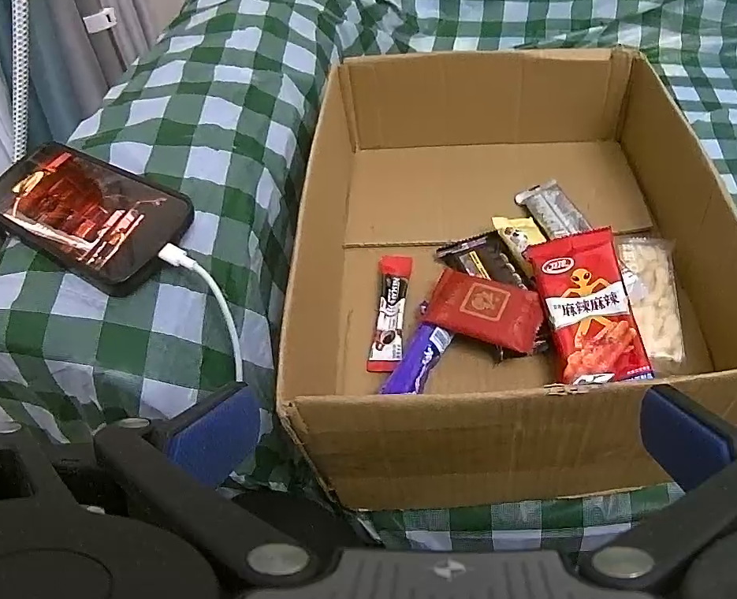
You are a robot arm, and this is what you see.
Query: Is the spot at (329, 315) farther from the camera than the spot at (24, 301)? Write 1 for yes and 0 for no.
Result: 1
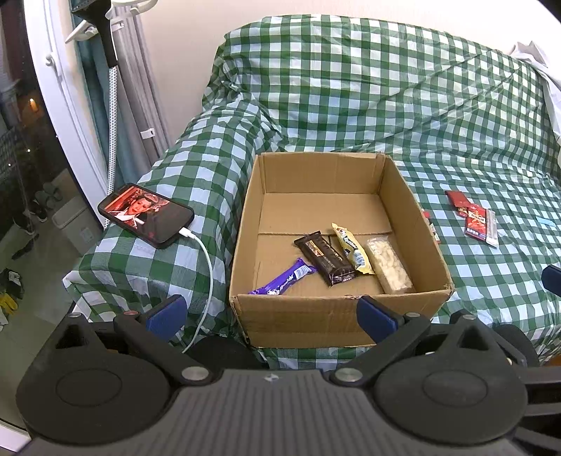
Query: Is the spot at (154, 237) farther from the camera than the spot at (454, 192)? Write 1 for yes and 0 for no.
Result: 0
